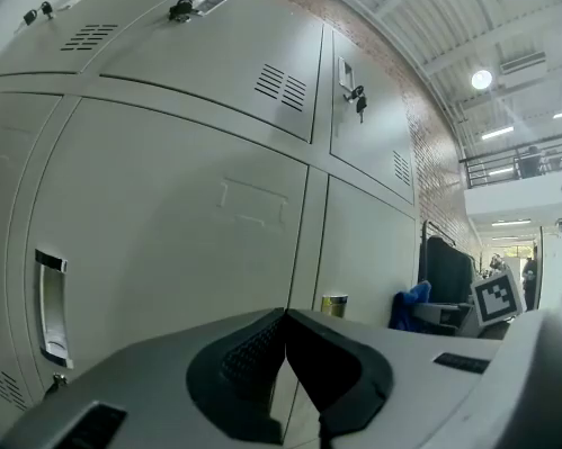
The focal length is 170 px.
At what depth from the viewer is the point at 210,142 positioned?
0.451ft

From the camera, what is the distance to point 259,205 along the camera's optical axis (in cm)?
15.4

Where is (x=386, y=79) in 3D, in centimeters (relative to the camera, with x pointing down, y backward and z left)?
(-42.2, -34.7, -30.1)

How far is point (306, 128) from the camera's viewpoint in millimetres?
189

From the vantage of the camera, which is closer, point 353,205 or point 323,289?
point 323,289

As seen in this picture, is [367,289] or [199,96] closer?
[199,96]

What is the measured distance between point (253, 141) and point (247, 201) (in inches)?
2.46

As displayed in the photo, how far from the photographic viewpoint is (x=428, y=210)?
1345 mm

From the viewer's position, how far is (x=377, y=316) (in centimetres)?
22.5

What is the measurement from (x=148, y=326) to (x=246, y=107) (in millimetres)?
220

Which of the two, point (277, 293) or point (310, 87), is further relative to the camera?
point (310, 87)

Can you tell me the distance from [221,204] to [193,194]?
0.024 metres

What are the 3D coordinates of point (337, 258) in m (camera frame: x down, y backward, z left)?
(0.040, -0.192, -0.066)

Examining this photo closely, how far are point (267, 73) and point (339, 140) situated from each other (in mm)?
130

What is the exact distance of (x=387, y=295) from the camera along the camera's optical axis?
0.239 m

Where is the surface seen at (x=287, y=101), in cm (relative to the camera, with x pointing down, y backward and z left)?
(-15.0, -18.0, -0.7)

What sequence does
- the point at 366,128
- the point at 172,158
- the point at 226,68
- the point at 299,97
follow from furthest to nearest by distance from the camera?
the point at 366,128, the point at 299,97, the point at 226,68, the point at 172,158

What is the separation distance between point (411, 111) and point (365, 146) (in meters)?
2.238

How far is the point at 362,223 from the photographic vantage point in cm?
21.8

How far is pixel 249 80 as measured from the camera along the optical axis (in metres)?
0.159

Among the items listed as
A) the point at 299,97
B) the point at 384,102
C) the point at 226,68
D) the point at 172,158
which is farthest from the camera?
the point at 384,102

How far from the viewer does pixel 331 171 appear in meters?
0.200
